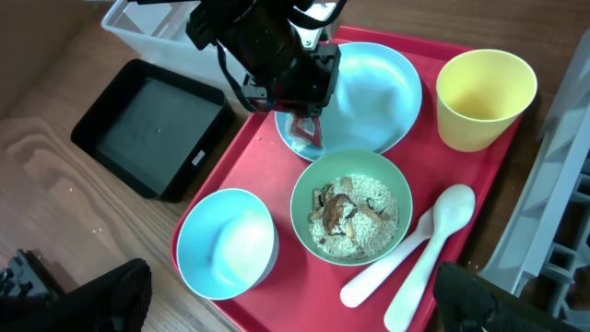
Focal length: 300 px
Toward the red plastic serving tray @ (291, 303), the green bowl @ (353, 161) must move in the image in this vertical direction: down.
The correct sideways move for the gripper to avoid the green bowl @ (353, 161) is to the left.
